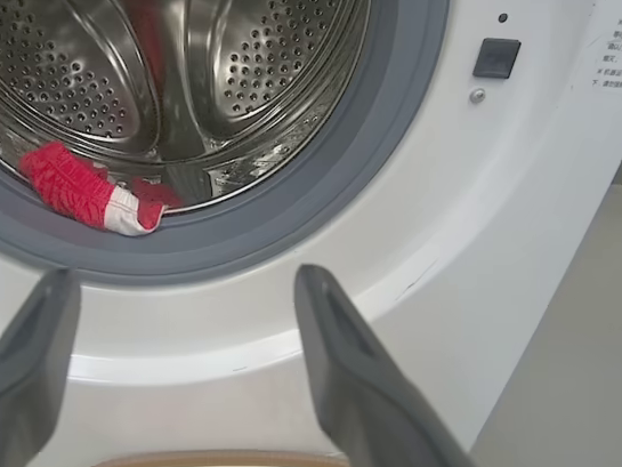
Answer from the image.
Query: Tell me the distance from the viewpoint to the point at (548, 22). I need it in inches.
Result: 13.5
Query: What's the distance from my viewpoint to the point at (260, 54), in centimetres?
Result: 67.1
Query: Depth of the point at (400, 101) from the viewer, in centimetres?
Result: 35.1
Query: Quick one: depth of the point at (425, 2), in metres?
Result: 0.321
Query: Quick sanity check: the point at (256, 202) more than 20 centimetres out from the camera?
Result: yes
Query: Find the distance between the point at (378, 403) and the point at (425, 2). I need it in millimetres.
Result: 289
